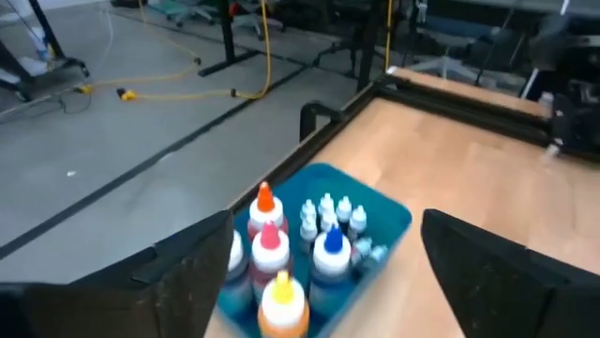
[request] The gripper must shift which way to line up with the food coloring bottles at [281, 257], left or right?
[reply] left
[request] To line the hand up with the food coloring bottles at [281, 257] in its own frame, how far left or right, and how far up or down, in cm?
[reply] left 2.6 centimetres, down 7.8 centimetres
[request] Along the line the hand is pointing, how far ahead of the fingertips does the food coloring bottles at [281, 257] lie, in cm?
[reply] about 9.0 centimetres
